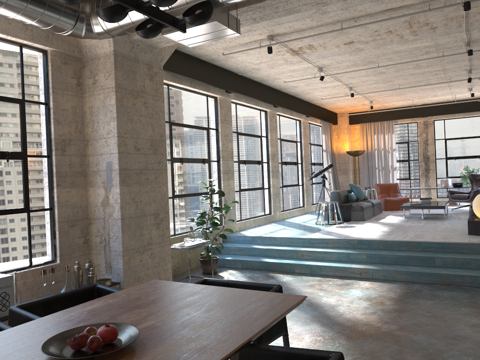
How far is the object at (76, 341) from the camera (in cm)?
192.8
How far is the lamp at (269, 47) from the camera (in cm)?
631.0
